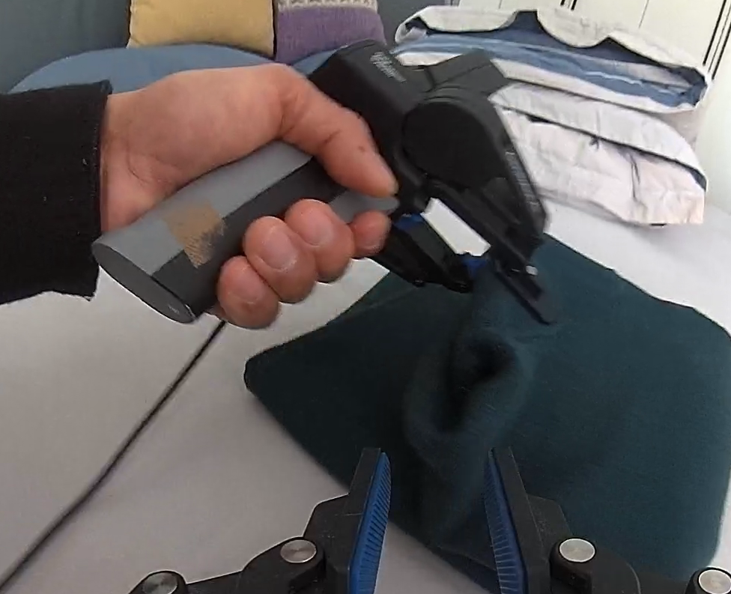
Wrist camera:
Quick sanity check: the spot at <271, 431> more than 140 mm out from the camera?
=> yes
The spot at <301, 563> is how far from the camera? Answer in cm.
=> 7.2
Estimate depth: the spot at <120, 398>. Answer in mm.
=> 271
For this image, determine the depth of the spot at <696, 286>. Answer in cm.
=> 56.4
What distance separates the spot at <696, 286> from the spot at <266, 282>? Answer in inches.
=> 26.0
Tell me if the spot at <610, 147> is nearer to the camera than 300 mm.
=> no
